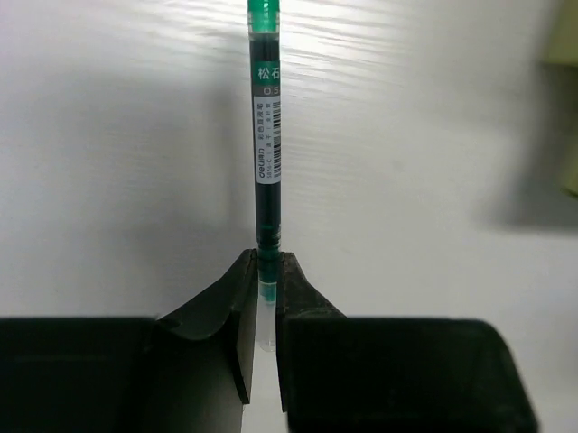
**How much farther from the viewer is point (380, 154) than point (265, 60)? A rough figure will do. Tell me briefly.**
Point (380, 154) is 7 centimetres farther back.

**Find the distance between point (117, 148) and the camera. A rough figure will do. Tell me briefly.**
It's roughly 15 centimetres from the lens.

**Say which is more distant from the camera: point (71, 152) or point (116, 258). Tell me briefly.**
That's point (116, 258).

